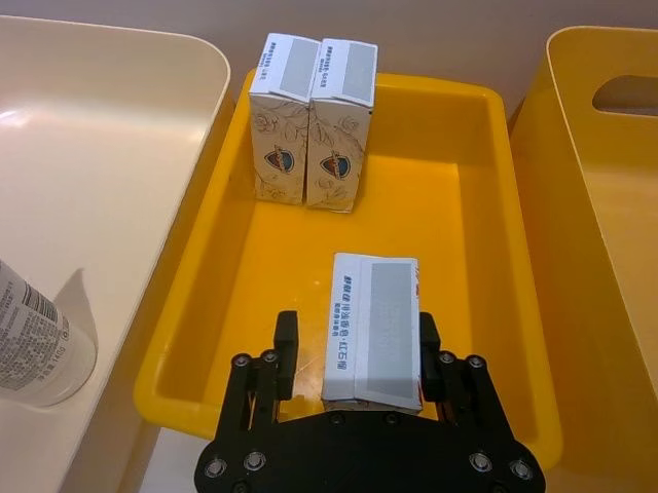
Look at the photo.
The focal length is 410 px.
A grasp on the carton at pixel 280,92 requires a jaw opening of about 3 centimeters.
